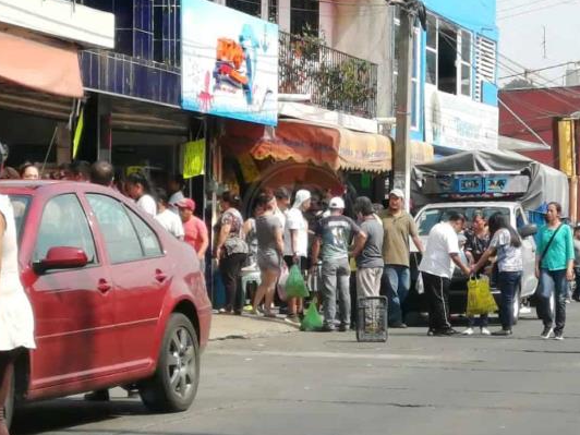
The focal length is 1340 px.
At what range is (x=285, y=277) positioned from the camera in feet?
64.5

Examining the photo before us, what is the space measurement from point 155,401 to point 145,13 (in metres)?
10.5

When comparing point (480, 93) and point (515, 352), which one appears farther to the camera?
point (480, 93)

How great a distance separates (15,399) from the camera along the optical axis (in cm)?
789

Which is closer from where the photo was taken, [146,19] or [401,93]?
[146,19]

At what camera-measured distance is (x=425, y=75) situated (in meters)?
30.6

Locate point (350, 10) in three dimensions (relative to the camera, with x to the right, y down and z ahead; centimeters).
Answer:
(125, -429, 2781)

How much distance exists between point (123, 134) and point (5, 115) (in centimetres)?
350

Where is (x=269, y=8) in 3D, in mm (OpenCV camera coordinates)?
(-368, -3825, 24570)

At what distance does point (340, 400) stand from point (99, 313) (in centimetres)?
263

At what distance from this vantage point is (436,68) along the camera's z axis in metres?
31.8

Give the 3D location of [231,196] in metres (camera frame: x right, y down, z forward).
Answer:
(-0.86, -0.31, 19.82)

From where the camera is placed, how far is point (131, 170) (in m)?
20.5

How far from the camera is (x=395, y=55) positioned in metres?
28.3

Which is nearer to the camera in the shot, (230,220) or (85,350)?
(85,350)

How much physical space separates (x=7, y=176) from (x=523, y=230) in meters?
9.18

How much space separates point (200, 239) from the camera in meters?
16.8

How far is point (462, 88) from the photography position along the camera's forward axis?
1327 inches

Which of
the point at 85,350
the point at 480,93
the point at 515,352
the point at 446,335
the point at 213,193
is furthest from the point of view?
the point at 480,93

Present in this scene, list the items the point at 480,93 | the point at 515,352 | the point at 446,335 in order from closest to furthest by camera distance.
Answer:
the point at 515,352 → the point at 446,335 → the point at 480,93

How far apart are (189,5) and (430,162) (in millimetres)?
6895

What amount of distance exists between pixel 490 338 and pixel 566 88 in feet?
141

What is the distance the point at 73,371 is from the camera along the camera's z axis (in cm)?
832
